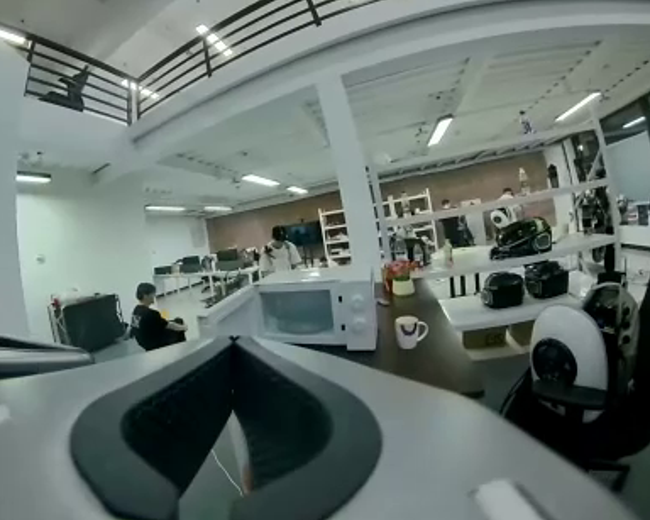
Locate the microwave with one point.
(319, 309)
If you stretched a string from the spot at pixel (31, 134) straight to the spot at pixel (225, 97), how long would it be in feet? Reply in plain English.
roughly 6.5 feet
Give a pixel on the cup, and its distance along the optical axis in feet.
(410, 332), 2.7 feet
